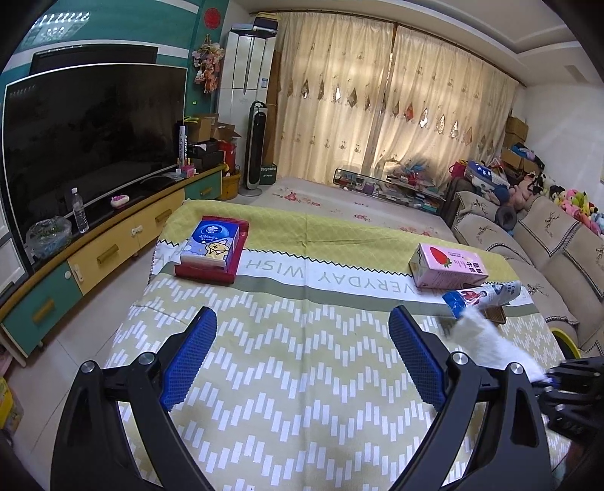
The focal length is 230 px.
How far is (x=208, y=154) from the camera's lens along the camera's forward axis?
1.782 meters

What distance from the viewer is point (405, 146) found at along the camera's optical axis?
2.380m

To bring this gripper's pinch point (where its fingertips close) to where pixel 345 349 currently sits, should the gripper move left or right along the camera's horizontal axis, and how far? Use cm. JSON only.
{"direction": "right", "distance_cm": 4.2}

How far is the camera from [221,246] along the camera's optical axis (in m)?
0.247

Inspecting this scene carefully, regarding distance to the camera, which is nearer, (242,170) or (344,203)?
(344,203)

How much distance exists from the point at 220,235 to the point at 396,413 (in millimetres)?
257

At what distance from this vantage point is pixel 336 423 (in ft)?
0.438

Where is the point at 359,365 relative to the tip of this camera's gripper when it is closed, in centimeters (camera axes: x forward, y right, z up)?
(5.0, 5.2, -6.7)

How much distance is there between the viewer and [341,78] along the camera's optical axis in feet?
6.972

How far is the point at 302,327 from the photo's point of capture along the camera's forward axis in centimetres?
20.8

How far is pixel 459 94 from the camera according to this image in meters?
1.766

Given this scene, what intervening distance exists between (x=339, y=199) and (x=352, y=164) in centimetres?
87.1

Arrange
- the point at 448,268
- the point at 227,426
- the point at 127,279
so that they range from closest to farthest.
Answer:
the point at 227,426
the point at 448,268
the point at 127,279

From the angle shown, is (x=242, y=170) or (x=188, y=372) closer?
(x=188, y=372)

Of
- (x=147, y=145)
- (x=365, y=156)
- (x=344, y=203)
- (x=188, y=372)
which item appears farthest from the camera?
(x=365, y=156)

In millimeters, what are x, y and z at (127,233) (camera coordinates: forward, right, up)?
(1078, -1006, 91)

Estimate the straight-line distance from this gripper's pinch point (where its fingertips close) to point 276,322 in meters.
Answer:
0.088

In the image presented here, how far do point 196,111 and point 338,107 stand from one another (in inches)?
62.40

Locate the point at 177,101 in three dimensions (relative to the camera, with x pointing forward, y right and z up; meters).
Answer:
(1.400, -0.987, 1.188)

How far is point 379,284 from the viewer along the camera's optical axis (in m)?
0.278

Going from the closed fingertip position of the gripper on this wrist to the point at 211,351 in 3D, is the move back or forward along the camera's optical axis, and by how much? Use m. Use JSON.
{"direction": "forward", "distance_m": 0.039}

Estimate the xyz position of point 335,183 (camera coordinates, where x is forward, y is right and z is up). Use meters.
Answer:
(2.471, 0.388, 0.726)

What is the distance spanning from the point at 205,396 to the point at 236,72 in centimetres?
260.5

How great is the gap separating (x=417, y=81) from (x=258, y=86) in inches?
70.91

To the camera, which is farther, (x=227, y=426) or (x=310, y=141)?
(x=310, y=141)

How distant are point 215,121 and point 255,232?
2.069m

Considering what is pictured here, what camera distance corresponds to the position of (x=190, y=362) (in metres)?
0.077
